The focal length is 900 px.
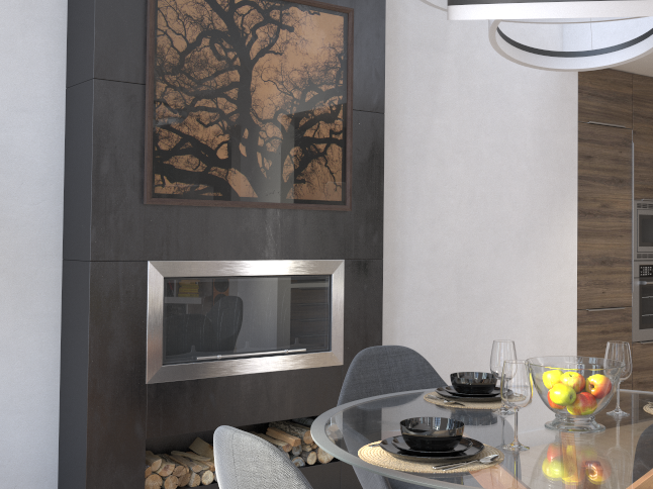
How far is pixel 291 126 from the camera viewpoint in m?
4.16

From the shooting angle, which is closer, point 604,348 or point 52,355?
point 52,355

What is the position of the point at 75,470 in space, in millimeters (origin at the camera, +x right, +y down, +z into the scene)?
(-1017, 916, 3739)

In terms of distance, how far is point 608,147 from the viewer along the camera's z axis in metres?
6.03

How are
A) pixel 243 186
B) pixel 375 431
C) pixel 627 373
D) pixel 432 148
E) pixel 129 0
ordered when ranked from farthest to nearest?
pixel 432 148 → pixel 243 186 → pixel 129 0 → pixel 627 373 → pixel 375 431

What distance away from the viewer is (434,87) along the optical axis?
511 cm

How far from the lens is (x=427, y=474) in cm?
203

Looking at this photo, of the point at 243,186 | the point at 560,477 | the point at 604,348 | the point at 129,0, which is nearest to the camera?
the point at 560,477

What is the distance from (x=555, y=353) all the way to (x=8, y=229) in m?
3.49

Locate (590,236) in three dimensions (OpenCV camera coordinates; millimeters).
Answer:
(1774, -50, 5931)

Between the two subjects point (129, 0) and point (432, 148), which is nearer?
point (129, 0)

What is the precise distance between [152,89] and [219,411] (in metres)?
1.42

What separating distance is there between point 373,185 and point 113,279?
141cm

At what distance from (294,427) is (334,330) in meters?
0.50

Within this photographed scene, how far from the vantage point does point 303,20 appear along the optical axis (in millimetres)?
4189

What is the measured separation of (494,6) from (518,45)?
46 centimetres

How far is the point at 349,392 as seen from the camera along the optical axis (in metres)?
3.29

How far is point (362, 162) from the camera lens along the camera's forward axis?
14.5 feet

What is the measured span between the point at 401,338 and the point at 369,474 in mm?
2013

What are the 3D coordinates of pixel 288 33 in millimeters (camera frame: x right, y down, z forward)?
(-175, -977, 4141)

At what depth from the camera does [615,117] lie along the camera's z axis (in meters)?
6.08

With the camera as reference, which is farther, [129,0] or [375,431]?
[129,0]

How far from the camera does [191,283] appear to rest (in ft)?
12.8
